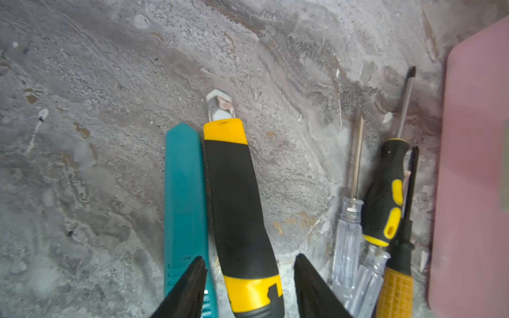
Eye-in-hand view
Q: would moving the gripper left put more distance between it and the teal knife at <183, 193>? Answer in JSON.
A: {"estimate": false}
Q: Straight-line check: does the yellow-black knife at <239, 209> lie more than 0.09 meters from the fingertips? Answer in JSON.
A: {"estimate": false}
